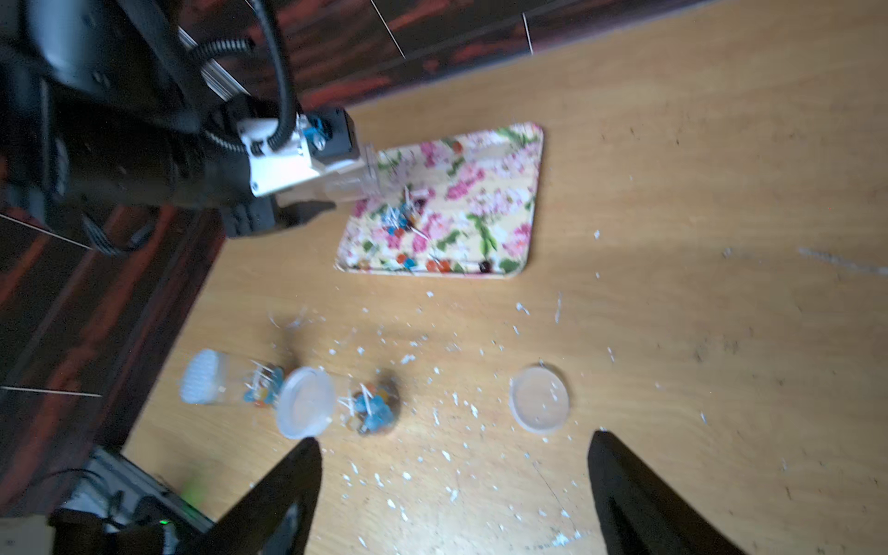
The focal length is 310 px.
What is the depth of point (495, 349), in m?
0.337
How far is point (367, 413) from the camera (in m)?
0.326
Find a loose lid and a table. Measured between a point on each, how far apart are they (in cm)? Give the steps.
Loose lid: at (539, 400), depth: about 29.7 cm
Table: at (721, 192), depth: about 30.1 cm
Difference across the image: about 25.8 cm
Depth difference = 30.1 - 29.7 = 0.4 cm
Distance = sqrt(difference across the image^2 + depth difference^2) = sqrt(25.8^2 + 0.4^2) = 25.8 cm
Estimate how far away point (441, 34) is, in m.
0.523
